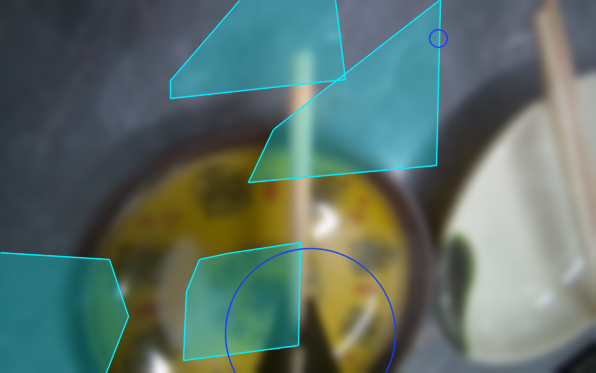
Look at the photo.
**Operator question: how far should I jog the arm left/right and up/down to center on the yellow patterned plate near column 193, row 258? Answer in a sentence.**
Move the gripper 4.4cm left and 2.3cm up.

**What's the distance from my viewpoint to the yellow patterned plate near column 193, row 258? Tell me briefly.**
8.8cm or so.

